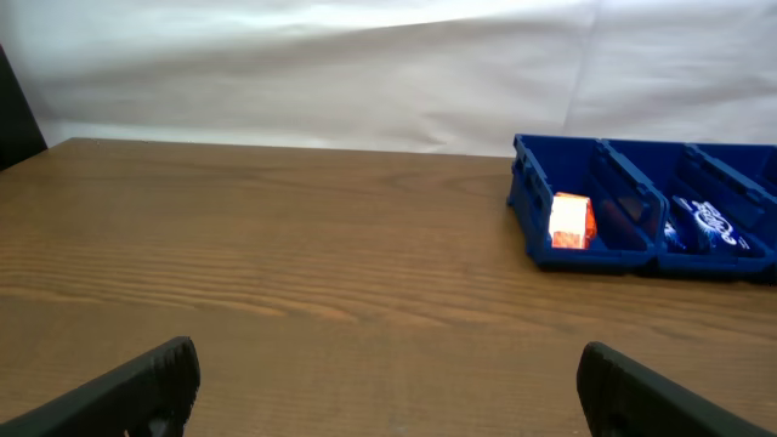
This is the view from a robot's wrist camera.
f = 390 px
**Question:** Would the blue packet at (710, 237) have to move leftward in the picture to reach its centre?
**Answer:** Yes

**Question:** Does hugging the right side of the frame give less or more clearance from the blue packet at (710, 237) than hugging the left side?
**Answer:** Less

